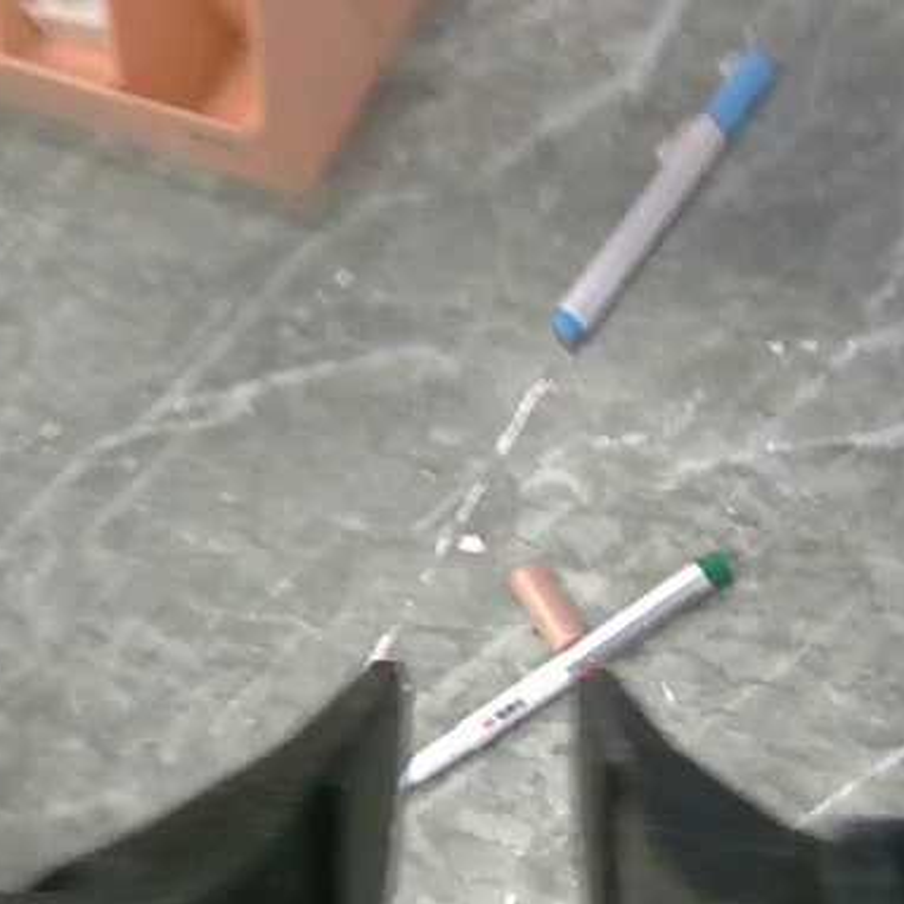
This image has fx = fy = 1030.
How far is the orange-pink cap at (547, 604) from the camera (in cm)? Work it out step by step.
Actual size ≈ 3.1 cm
Edge pixels: (522, 566), (573, 642)
Size in pixels = sqrt((573 - 522)^2 + (642 - 566)^2) = 92 px
Depth = focal length * actual size / size in pixels = 1030 * 3.1 / 92 = 34.7 cm
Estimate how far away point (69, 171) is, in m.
0.475
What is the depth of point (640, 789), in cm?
9.4
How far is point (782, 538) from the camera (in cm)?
32.2
